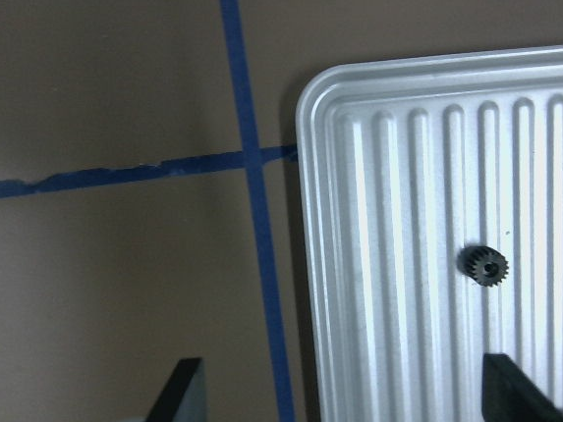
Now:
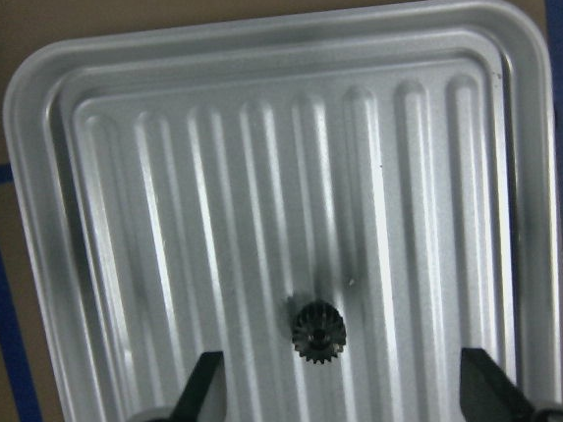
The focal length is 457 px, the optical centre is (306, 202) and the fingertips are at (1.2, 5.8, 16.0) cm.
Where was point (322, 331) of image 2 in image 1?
[490, 264]
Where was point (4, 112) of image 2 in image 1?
[296, 112]
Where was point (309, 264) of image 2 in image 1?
[478, 220]
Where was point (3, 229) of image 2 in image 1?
[270, 191]
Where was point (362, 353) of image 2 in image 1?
[511, 282]
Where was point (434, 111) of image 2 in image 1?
out of view
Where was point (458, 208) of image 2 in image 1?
out of view
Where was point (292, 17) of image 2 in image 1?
[483, 52]
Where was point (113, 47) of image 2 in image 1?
[367, 70]
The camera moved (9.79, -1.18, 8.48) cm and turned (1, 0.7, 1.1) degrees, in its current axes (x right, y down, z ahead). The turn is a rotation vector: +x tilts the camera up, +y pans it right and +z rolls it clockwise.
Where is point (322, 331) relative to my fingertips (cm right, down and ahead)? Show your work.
Same point in image 1: (490, 264)
Lens distortion: small
Without the rotation = (490, 264) rotated by (-1, -0.7, -1.1) degrees = (485, 268)
Parallax in x = 485 - 322 = 163 px
Pixels from centre = 485 - 306 = 179 px
Depth = (focal length * move right - pixels from centre * move ahead) / parallax = (457 * 9.79 - 179 * 8.48) / 163 = (4474.03 - 1517.92) / 163 = 2956.11 / 163 = 18.1 cm
Right of the camera = (x - centre x) * depth / focal length = (322 - 306) * 18.1 / 457 = 0.6 cm
Down from the camera = (y - centre y) * depth / focal length = (331 - 202) * 18.1 / 457 = 5.1 cm
Offset = (right, down, depth) - fingertips = (0.6, 5.1, 18.1) - (1.2, 5.8, 16.0) = (-0.6, -0.7, 2.1) cm
Between the fingers? no
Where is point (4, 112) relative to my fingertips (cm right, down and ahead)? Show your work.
Same point in image 1: (296, 112)
Lens distortion: small
Without the rotation = (296, 112) rotated by (-1, -0.7, -1.1) degrees = (289, 120)
Parallax in x = 289 - 4 = 285 px
Pixels from centre = 289 - 306 = -17 px
Depth = (focal length * move right - pixels from centre * move ahead) / parallax = (457 * 9.79 - (-17) * 8.48) / 285 = (4474.03 - (-144.16)) / 285 = 4618.19 / 285 = 16.2 cm
Right of the camera = (x - centre x) * depth / focal length = (4 - 306) * 16.2 / 457 = -10.7 cm
Down from the camera = (y - centre y) * depth / focal length = (112 - 202) * 16.2 / 457 = -3.2 cm
Offset = (right, down, depth) - fingertips = (-10.7, -3.2, 16.2) - (1.2, 5.8, 16.0) = (-11.9, -9.0, 0.2) cm
Between the fingers? no
